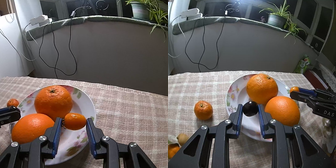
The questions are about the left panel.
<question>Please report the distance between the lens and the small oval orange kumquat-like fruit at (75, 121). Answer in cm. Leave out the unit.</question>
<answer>11.1</answer>
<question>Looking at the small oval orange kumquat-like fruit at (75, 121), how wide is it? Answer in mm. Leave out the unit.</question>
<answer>28</answer>
